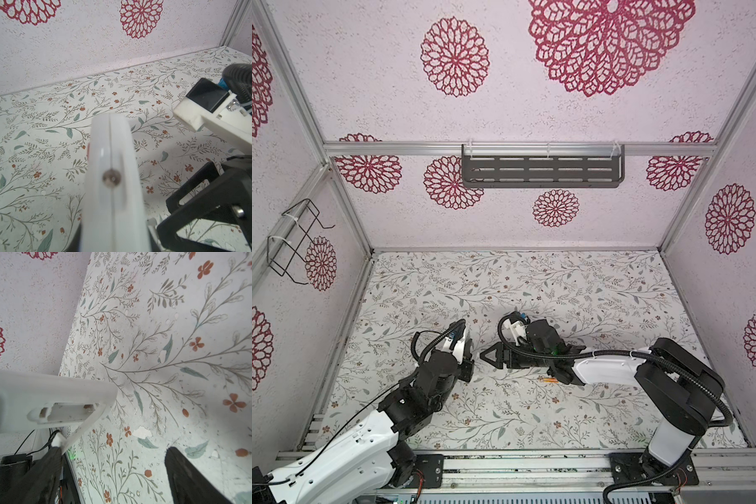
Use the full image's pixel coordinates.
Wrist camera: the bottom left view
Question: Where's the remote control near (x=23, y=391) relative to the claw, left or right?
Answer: left

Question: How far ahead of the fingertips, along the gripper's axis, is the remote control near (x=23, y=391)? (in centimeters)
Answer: 1.9

